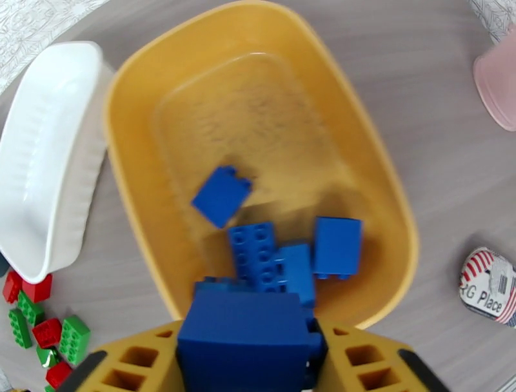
Measured along the approach axis, the fingertips are short of the yellow tub @ (138, 97) by 15.9 cm.
The straight-line distance between the gripper tips and the blue brick @ (244, 332) is 2.8 cm.
The side offset from the fingertips to the yellow tub @ (138, 97) works out to 10.1 cm left.
For the fingers to point right at the yellow tub @ (138, 97), the wrist-cam view says move up.
